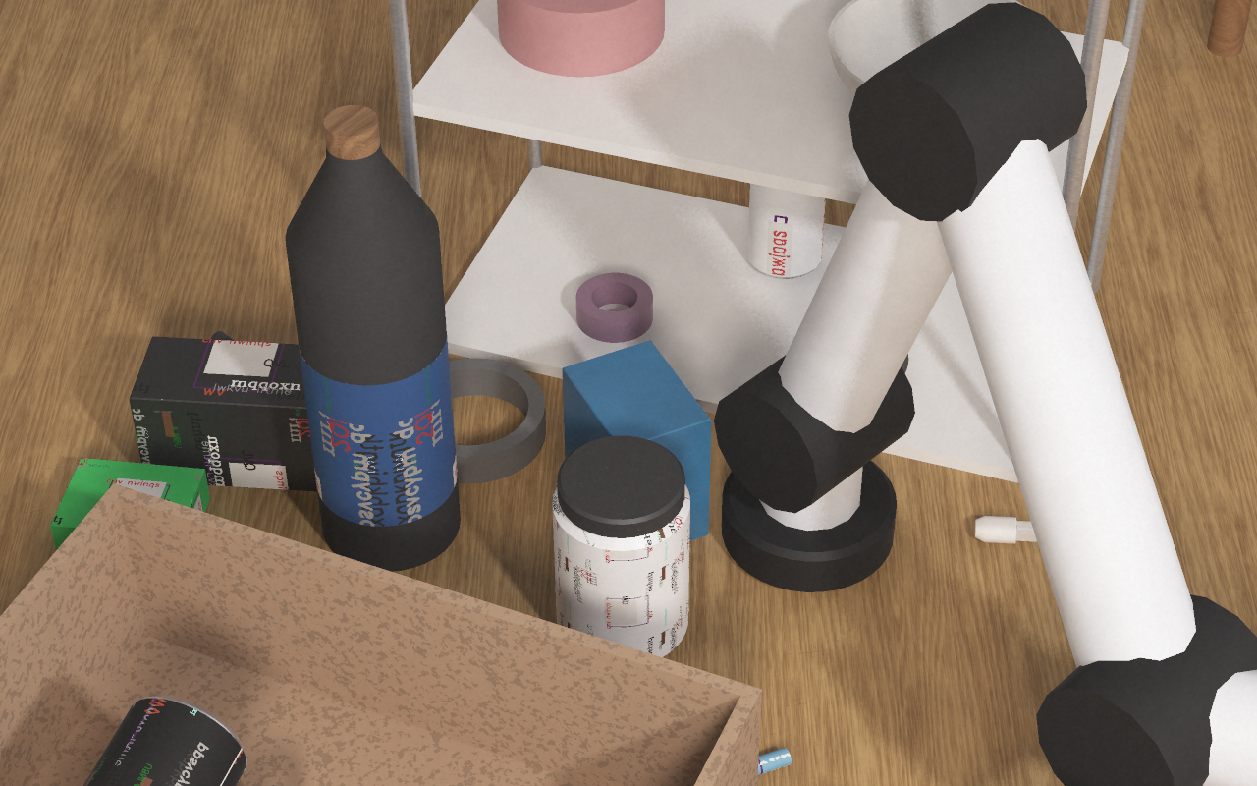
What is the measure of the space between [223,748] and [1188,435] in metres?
0.706

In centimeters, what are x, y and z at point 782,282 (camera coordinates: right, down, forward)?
(10.9, -7.8, 167.4)

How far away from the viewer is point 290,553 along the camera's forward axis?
132.3 centimetres

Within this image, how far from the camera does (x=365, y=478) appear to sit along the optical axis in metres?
1.424

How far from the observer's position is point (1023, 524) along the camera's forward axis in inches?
58.55

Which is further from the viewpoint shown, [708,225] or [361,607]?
[708,225]

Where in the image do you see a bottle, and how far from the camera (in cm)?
(374, 353), 135.8 cm

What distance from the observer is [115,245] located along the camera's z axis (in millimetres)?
1726

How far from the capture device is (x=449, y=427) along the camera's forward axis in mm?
1440

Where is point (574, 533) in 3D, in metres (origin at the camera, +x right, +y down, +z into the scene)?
(-0.031, 0.081, 1.351)

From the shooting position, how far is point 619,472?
53.62 inches

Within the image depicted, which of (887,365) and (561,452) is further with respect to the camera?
(561,452)

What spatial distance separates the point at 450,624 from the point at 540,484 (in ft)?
0.800

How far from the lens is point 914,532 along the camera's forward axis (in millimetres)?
1500

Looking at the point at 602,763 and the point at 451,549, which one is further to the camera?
the point at 451,549

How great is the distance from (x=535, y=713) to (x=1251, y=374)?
58.9 cm

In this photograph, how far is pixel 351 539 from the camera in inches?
57.66

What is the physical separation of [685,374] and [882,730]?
0.324m

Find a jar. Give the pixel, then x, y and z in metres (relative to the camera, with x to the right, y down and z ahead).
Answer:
[623, 543], at (-0.003, 0.086, 1.343)
